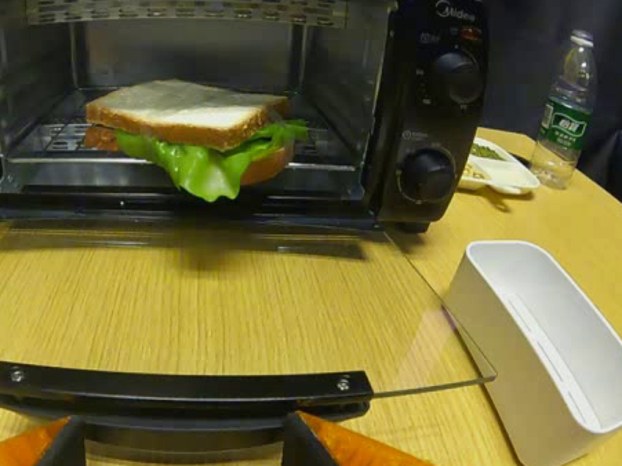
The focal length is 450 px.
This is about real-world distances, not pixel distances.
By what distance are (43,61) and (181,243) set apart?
203 mm

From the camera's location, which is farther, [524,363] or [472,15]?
[472,15]

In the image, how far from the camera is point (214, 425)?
5.24 inches

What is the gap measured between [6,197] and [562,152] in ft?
1.75

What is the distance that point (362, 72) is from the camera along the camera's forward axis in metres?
0.26

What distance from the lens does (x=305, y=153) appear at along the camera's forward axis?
286 millimetres

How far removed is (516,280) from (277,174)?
0.547 ft

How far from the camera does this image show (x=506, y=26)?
2.041 feet

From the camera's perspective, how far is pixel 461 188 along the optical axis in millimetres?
409

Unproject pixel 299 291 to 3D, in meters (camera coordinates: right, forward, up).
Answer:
(-0.006, 0.250, -0.038)

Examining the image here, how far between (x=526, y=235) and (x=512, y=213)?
40 millimetres

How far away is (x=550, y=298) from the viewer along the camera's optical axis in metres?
0.22

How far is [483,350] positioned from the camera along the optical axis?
0.645ft

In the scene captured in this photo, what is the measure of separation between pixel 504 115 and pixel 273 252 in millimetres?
635

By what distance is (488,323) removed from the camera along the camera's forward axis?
0.634 feet

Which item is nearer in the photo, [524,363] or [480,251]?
[524,363]

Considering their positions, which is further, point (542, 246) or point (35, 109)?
point (542, 246)

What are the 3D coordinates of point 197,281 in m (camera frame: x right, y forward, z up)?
(-0.063, 0.242, -0.032)

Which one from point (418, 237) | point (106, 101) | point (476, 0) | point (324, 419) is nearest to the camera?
point (324, 419)

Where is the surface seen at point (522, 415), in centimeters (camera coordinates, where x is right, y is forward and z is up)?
(9.7, 15.8, -8.4)

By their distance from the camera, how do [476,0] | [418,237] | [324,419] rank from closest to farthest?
[324,419]
[476,0]
[418,237]

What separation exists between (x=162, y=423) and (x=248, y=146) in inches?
6.75

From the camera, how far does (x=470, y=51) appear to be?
8.87 inches
